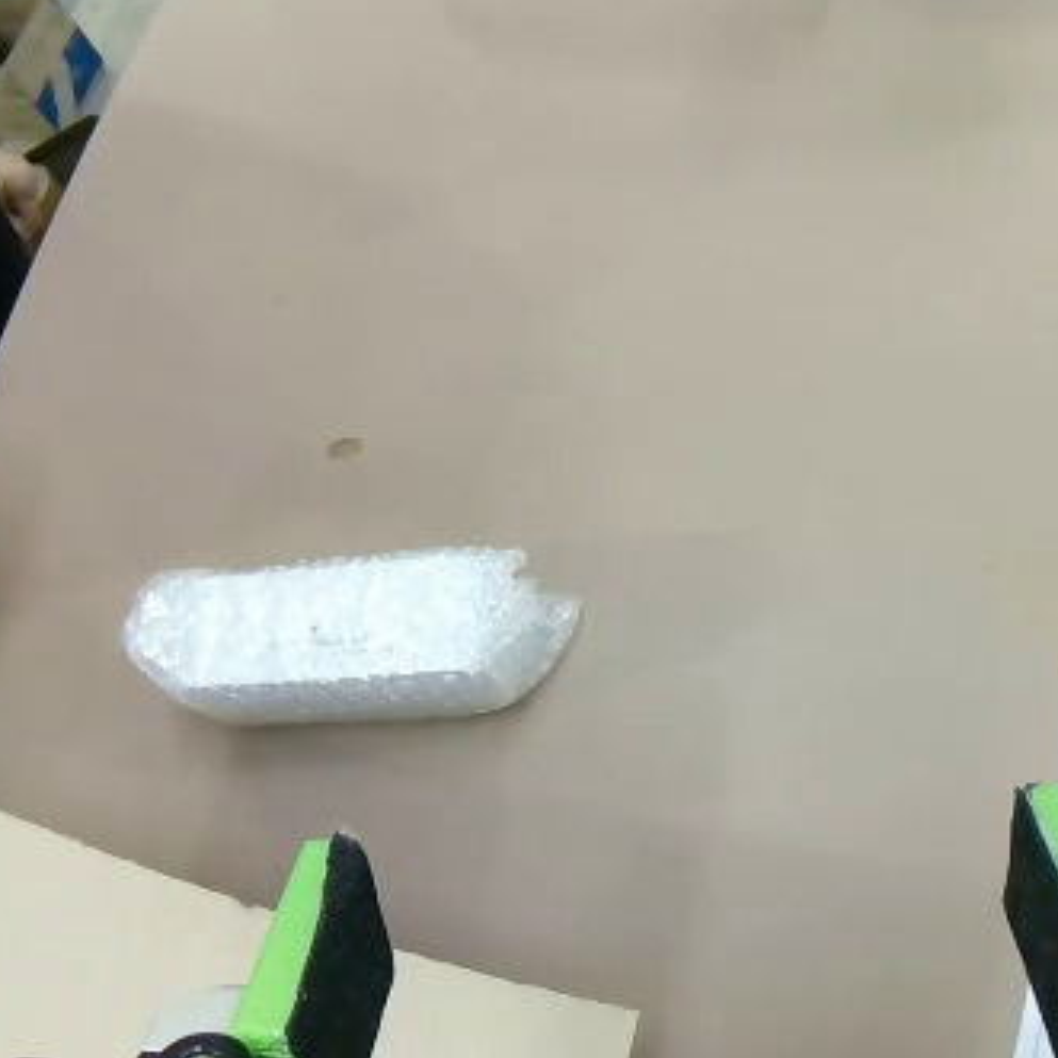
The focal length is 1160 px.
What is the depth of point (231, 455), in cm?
56.4
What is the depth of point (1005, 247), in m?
0.56
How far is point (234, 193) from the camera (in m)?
0.62
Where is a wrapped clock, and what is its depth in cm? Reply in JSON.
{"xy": [353, 640], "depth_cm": 44.2}
